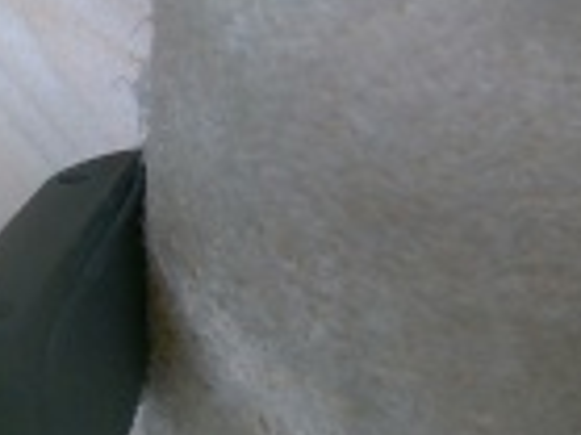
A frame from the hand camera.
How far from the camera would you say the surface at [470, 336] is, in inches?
2.8 inches or so.
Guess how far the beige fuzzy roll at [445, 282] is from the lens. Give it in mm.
About 71 millimetres from the camera.
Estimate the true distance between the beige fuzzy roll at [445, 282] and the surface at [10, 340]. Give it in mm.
~33 millimetres
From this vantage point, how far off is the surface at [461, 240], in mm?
Around 70 millimetres.
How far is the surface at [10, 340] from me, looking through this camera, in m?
Somewhere near 0.068 metres.
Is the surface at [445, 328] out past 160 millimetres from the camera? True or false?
False
